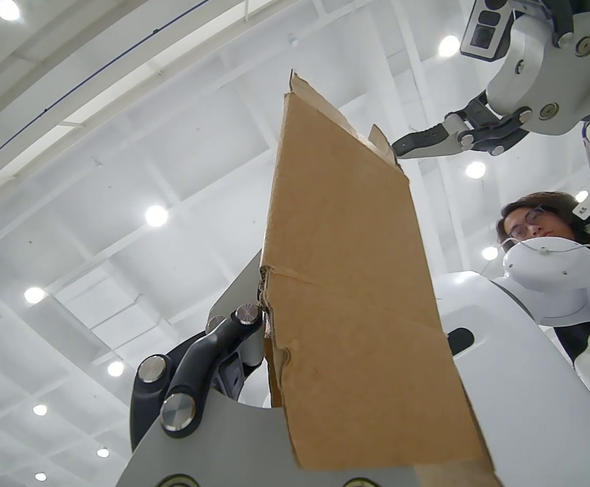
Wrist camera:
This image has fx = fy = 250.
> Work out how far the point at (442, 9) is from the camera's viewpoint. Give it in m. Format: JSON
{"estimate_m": 2.53}
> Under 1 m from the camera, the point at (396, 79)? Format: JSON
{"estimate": false}
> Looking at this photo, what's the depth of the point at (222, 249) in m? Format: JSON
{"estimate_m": 3.85}
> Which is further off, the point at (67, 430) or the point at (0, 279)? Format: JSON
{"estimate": "point at (67, 430)"}
